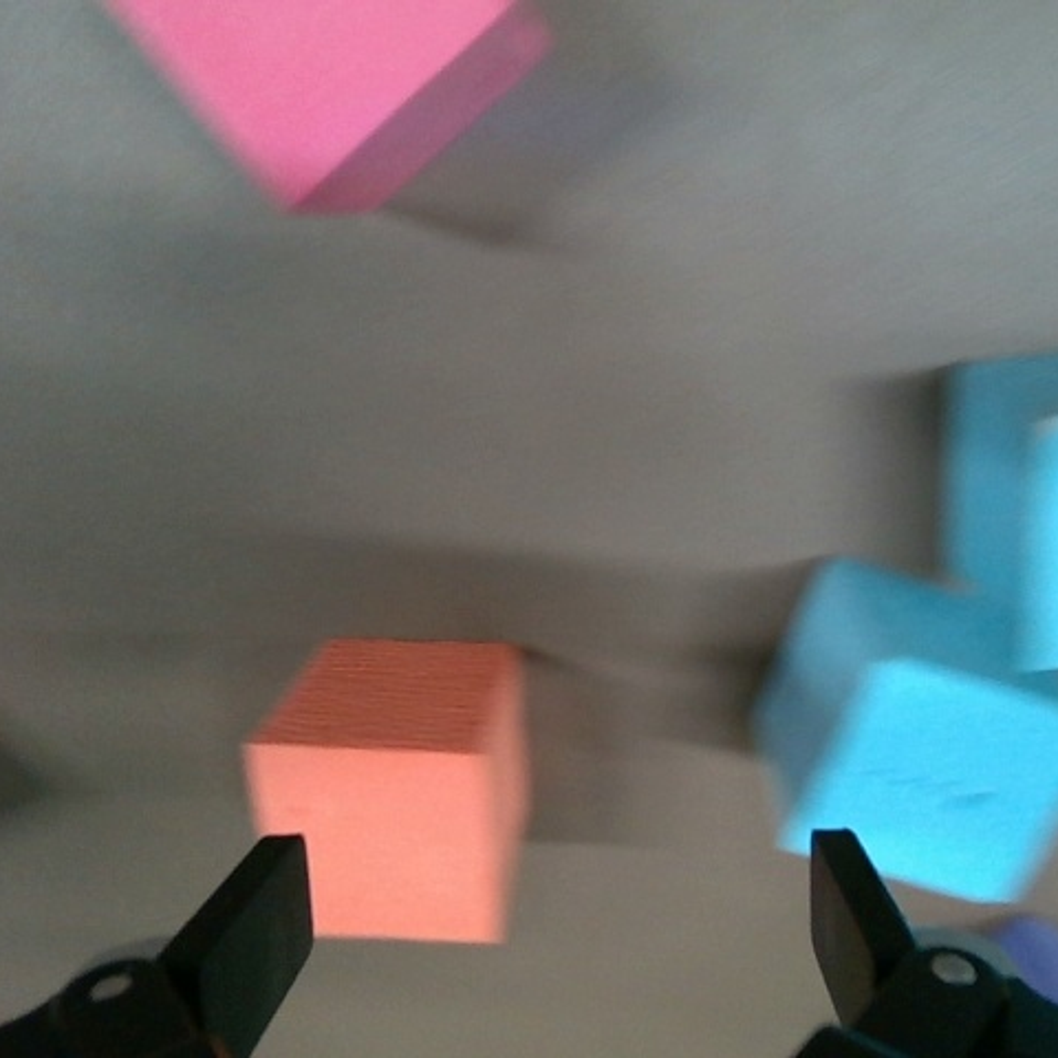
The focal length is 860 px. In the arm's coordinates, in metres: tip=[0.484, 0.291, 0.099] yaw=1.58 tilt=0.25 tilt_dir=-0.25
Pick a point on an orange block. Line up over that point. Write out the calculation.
Orange block: pixel (389, 759)
Where the gripper would land: (600, 610)
Offset right in the picture ≈ -0.048 m
Offset up in the picture ≈ -0.012 m
Picture right, in the arm's axes = (cos(yaw), sin(yaw)) = (cos(1.58), sin(1.58)) = (-0.009, 1.000)
Picture up, in the arm's axes = (-sin(yaw), cos(yaw)) = (-1.000, -0.009)
Move = offset right × picture right + offset up × picture up = -0.048 × (-0.009, 1.000) + (-0.012) × (-1.000, -0.009) = (0.012, -0.048) m
New position = tip + move = (0.484, 0.291) + (0.012, -0.048) = (0.496, 0.243) m
Distance to move = √(0.012² + (-0.048)²) = 0.049 m
Lined up to begin with (within 0.02 m)? 0.049 ≥ 0.02, so no
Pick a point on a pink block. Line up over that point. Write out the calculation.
Pink block: pixel (336, 98)
Where the gripper would land: (600, 610)
Offset right in the picture ≈ -0.042 m
Offset up in the picture ≈ 0.135 m
Picture right, in the arm's axes = (cos(yaw), sin(yaw)) = (cos(1.58), sin(1.58)) = (-0.009, 1.000)
Picture up, in the arm's axes = (-sin(yaw), cos(yaw)) = (-1.000, -0.009)
Move = offset right × picture right + offset up × picture up = -0.042 × (-0.009, 1.000) + 0.135 × (-1.000, -0.009) = (-0.135, -0.043) m
New position = tip + move = (0.484, 0.291) + (-0.135, -0.043) = (0.349, 0.248) m
Distance to move = √((-0.135)² + (-0.043)²) = 0.142 m
Lined up to begin with (within 0.02 m)? 0.142 ≥ 0.02, so no
